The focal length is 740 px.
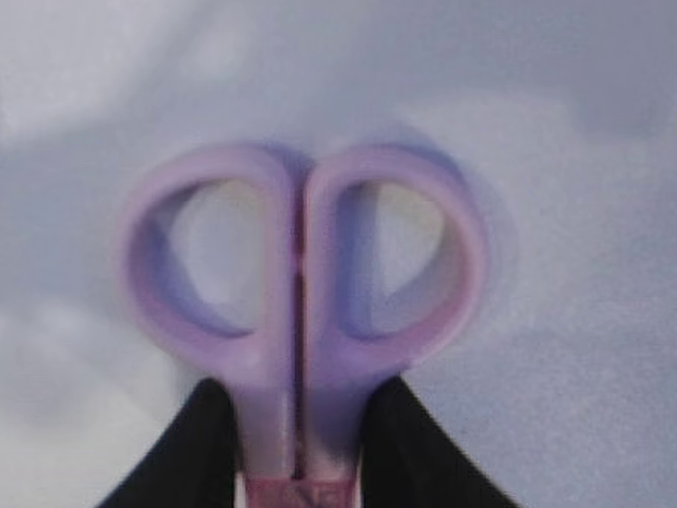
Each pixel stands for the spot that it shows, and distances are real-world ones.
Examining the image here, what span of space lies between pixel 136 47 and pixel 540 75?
0.053 meters

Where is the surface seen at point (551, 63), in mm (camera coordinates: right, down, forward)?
(27, -25, 97)

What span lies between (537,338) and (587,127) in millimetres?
33

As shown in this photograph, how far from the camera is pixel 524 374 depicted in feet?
0.386

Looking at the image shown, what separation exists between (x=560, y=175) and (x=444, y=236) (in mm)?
18

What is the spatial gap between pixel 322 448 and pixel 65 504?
0.051 metres

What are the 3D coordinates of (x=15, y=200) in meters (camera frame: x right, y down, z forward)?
(-0.047, -0.008, 0.105)

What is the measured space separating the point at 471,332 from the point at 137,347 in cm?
5.2

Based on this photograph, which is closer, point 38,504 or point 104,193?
point 104,193

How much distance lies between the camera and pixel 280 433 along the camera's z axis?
0.370ft

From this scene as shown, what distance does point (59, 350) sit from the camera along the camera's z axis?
11.6 cm

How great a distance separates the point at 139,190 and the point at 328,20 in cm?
3.5

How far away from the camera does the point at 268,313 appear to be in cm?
10.5

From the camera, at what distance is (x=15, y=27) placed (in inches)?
3.73

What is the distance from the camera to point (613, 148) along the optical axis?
0.102 meters

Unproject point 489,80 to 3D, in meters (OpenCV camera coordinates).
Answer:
(0.020, -0.023, 0.098)

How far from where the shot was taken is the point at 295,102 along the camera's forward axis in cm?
9.9

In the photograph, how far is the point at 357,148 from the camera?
4.01 inches

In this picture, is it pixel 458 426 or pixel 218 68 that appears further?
pixel 458 426

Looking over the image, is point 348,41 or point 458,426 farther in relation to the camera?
point 458,426

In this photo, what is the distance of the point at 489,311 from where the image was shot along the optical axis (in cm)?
11.3
